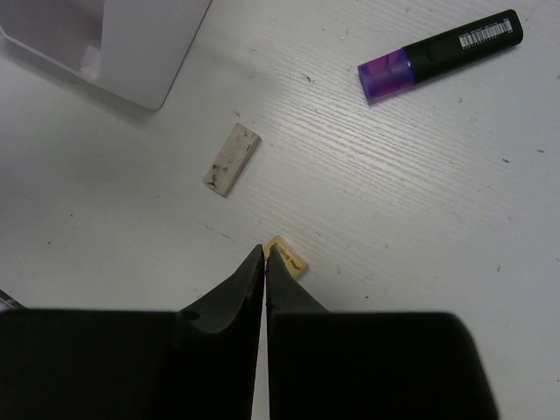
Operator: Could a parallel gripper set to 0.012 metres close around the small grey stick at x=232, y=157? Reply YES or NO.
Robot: NO
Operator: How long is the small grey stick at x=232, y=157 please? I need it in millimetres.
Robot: 55 millimetres
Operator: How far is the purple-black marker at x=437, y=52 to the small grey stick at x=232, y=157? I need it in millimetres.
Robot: 161 millimetres
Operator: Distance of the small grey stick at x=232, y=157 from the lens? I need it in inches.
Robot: 10.3 inches
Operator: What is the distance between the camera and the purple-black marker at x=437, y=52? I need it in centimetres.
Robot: 22.8 centimetres
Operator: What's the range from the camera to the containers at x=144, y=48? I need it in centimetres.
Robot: 23.7 centimetres
